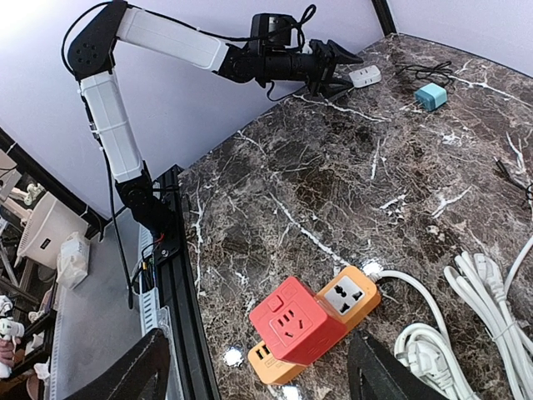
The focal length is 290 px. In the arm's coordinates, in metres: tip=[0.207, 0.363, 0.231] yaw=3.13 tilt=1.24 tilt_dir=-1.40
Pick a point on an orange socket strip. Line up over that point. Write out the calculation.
Orange socket strip: at (272, 371)
Going straight down, the gripper lands at: (364, 383)
Offset right in the image ≈ -0.089 m
Offset up in the image ≈ 0.024 m
Image right, in the arm's axes = (cos(yaw), sin(yaw)) = (cos(3.13), sin(3.13)) = (-1.000, 0.012)
Image up, in the arm's axes = (-sin(yaw), cos(yaw)) = (-0.012, -1.000)
Move = offset right * image right + offset up * image up = -0.089 * (-1.000, 0.012) + 0.024 * (-0.012, -1.000) = (0.089, -0.025) m
Target = tip + move = (0.207, 0.363) + (0.089, -0.025) = (0.296, 0.338) m
Distance to move = sqrt(0.089^2 + (-0.025)^2) = 0.092 m
Lined up already (within 0.02 m)? 0.092 >= 0.02, so no
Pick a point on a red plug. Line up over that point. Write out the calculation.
Red plug: at (298, 328)
Going straight down, the gripper lands at: (364, 383)
Offset right in the image ≈ -0.035 m
Offset up in the image ≈ 0.048 m
Image right, in the arm's axes = (cos(yaw), sin(yaw)) = (cos(3.13), sin(3.13)) = (-1.000, 0.012)
Image up, in the arm's axes = (-sin(yaw), cos(yaw)) = (-0.012, -1.000)
Move = offset right * image right + offset up * image up = -0.035 * (-1.000, 0.012) + 0.048 * (-0.012, -1.000) = (0.034, -0.048) m
Target = tip + move = (0.207, 0.363) + (0.034, -0.048) = (0.241, 0.315) m
Distance to move = sqrt(0.034^2 + (-0.048)^2) = 0.059 m
Lined up already (within 0.02 m)? 0.059 >= 0.02, so no
